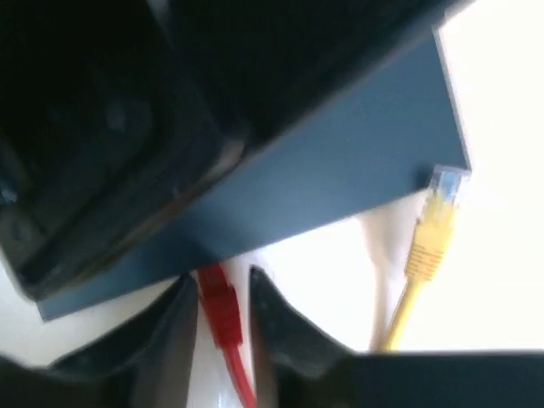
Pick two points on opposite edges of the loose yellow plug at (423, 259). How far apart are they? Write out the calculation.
Real span ≈ 1.3 cm
Edge pixels: (408, 256), (442, 265)
Span in pixels = √((442 − 408)² + (265 − 256)²) = 35 px
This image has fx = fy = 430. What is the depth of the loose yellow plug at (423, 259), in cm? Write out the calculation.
Distance = focal length × real span ÷ span in pixels = 430 × 1.3 ÷ 35 = 16.0 cm
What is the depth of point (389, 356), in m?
0.035
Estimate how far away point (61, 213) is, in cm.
7.1
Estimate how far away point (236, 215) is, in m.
0.156
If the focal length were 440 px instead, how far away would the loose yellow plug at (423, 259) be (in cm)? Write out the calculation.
Distance = focal length × real span ÷ span in pixels = 440 × 1.3 ÷ 35 = 16.3 cm
